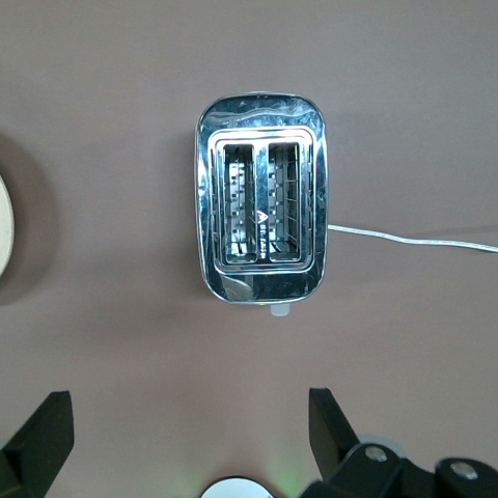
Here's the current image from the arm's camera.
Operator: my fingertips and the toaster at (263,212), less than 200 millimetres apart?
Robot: No
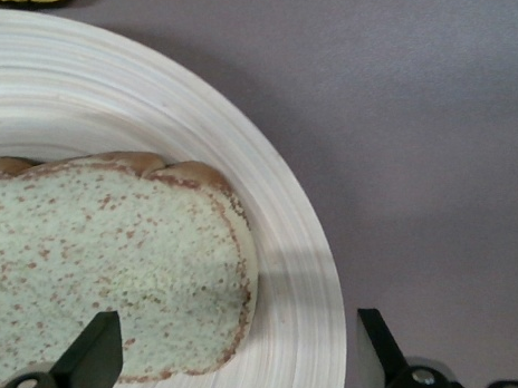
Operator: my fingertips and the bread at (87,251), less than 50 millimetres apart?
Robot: No
